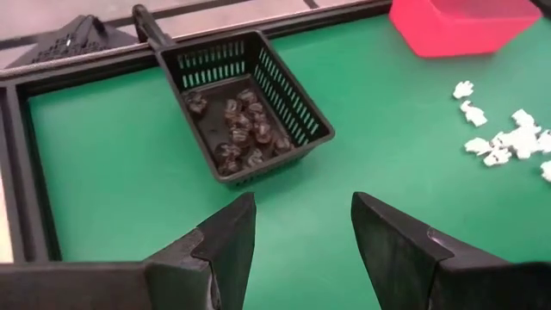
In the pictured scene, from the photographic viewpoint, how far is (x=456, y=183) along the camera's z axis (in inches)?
12.32

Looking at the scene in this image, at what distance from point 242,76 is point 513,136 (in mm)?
353

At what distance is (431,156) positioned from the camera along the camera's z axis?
32.8 cm

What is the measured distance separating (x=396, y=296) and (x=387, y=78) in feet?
1.225

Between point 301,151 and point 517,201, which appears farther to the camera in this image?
point 517,201

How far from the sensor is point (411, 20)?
41.9cm

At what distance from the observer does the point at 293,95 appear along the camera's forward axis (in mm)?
276

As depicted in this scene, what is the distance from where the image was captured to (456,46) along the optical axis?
406 millimetres

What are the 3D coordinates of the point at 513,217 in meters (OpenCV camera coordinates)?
(0.256, 0.067, 0.301)

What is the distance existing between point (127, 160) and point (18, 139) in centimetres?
9.2

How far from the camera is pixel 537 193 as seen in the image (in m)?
0.322

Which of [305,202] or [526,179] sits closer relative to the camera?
[305,202]

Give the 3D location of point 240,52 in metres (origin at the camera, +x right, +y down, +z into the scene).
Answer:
(-0.042, -0.116, 0.314)

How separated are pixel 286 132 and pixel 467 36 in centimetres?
30.6

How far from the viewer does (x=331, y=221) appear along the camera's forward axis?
0.862ft

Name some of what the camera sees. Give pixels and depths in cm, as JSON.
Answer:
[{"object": "black bin", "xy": [296, 102], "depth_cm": 27.3}]

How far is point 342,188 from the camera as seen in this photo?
28.5cm

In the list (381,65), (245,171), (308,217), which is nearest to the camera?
(245,171)
